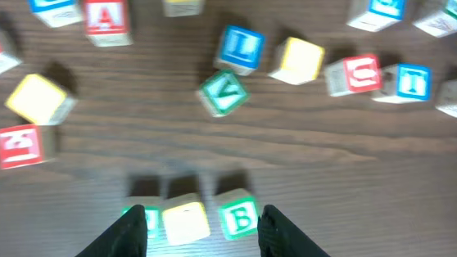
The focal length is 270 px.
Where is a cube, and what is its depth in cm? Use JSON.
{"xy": [41, 101], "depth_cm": 19.9}
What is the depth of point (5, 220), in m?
0.223
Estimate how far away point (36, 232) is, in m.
0.226
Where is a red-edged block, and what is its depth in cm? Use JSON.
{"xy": [24, 142], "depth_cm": 19.7}
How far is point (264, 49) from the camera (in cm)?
25.1
